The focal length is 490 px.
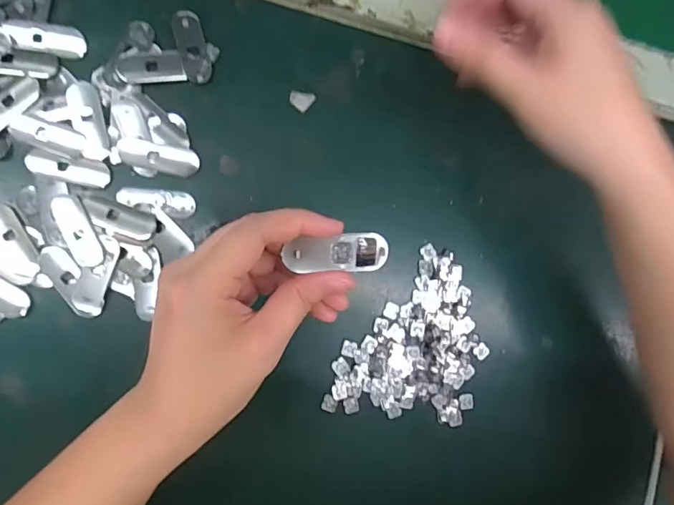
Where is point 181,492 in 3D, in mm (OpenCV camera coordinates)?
(-102, 158, 323)

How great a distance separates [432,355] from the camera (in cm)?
35.1

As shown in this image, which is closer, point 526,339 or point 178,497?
point 178,497

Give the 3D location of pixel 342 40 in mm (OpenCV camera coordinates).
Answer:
(4, -153, 354)

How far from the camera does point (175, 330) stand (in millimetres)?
214

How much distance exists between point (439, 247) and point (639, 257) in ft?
0.419

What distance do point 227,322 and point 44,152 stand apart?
0.667ft

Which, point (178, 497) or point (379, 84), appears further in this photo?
point (379, 84)

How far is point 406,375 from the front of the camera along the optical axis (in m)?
0.347

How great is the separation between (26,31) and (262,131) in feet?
0.536

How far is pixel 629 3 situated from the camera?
688 mm

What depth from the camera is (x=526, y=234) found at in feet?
1.189

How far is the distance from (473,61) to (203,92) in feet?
0.605

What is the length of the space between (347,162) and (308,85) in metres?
0.060

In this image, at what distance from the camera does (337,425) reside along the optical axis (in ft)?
1.126

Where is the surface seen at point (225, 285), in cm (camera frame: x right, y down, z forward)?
(-4.7, 1.4, 20.9)

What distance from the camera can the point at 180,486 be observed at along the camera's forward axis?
32.4 cm

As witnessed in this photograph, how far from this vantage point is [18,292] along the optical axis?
0.315 m

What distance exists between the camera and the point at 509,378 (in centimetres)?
36.0

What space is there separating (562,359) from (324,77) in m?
0.272
